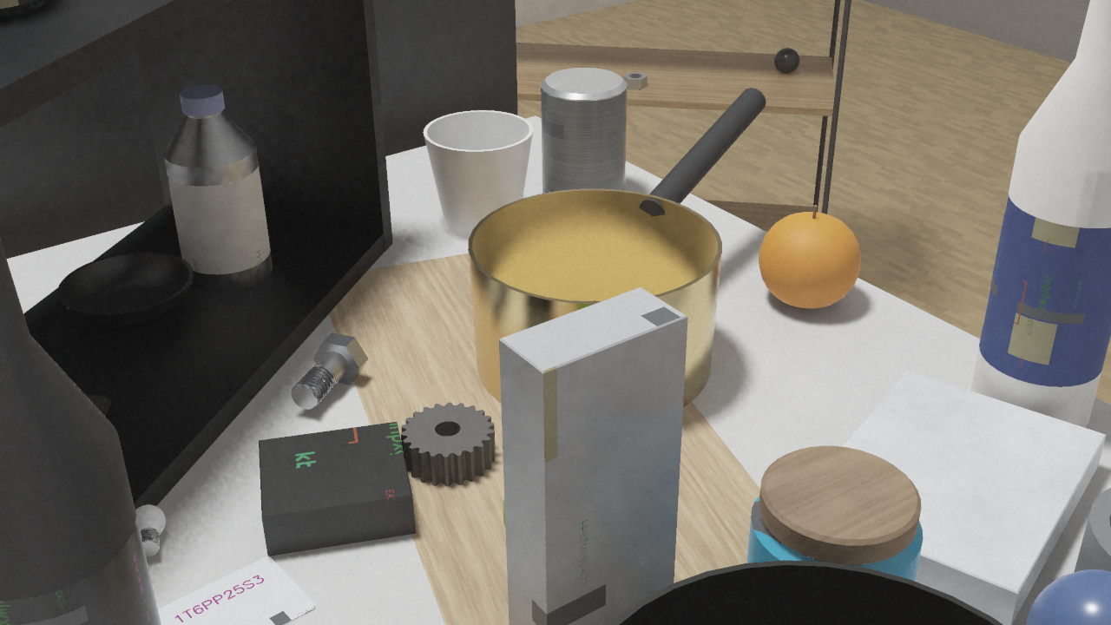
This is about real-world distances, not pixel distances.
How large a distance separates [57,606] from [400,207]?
0.668 metres

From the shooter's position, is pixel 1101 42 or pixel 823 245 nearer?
pixel 1101 42

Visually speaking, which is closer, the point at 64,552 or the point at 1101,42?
the point at 64,552

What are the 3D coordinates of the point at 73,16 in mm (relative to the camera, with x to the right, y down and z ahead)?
(-258, -158, 663)

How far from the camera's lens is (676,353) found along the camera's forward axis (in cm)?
58.6

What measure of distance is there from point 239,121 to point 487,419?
382 millimetres

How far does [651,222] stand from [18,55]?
447 mm

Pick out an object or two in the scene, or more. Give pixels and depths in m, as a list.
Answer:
- box [592,459]: 0.581 m

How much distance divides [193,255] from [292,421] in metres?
0.184

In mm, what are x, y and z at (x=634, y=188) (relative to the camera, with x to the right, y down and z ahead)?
(72, -113, 1133)

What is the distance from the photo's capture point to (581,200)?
90.5 cm

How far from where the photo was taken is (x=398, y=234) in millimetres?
1055

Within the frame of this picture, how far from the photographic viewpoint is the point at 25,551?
45.1 cm

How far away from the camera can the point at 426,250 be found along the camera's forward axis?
1.030m

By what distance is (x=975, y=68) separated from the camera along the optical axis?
11.942 feet

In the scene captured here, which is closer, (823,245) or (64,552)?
(64,552)

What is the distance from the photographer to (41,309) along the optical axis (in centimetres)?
91.6

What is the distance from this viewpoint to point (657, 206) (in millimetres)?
890
